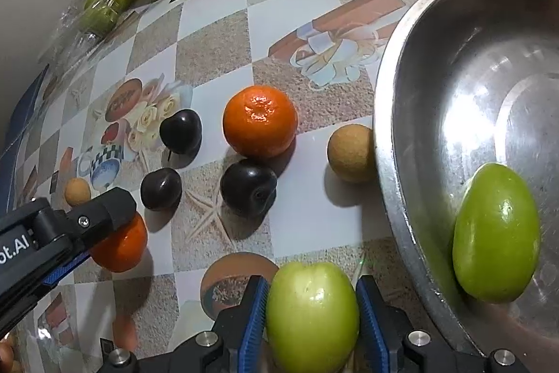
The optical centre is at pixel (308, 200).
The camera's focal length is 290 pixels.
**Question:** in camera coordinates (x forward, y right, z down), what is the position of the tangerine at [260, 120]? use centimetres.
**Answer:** [12.7, -2.1, -4.0]

